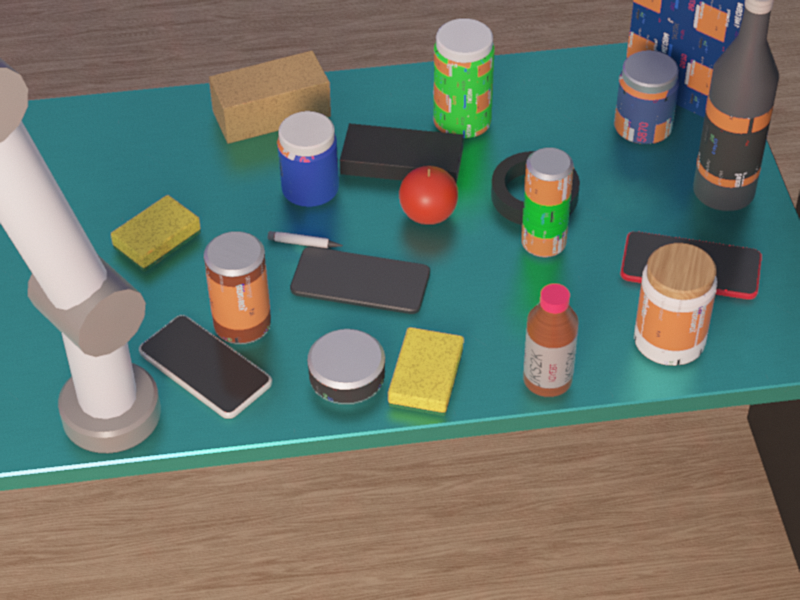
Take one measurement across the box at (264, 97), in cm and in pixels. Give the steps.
Actual size ~ 15.0 cm
Edges: (213, 111), (328, 82)
Size in the image = sqrt((328 - 213)**2 + (111 - 82)**2) = 119 px
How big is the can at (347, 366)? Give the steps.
Actual size ~ 8.3 cm
Edges: (308, 366), (384, 366)
Size in the image = 384 - 308 = 76 px
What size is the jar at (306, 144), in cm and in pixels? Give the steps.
Actual size ~ 11.3 cm
Edges: (305, 112), (310, 205)
Size in the image = sqrt((310 - 305)**2 + (205 - 112)**2) = 93 px
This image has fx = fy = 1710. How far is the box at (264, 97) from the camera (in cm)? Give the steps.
Distance from the camera = focal length * actual size / size in the image = 1710 * 15.0 / 119 = 215.5 cm
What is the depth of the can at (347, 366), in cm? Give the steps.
Distance from the camera = focal length * actual size / size in the image = 1710 * 8.3 / 76 = 186.8 cm
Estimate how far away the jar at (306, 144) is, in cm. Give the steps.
Distance from the camera = focal length * actual size / size in the image = 1710 * 11.3 / 93 = 207.8 cm
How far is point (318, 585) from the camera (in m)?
2.77
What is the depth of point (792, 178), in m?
3.38
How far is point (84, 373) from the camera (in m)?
1.78
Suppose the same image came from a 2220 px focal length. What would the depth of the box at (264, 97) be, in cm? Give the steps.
Distance from the camera = focal length * actual size / size in the image = 2220 * 15.0 / 119 = 279.8 cm
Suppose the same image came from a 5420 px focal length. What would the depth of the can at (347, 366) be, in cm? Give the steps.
Distance from the camera = focal length * actual size / size in the image = 5420 * 8.3 / 76 = 591.9 cm
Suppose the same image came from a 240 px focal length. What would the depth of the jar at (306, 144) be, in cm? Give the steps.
Distance from the camera = focal length * actual size / size in the image = 240 * 11.3 / 93 = 29.2 cm
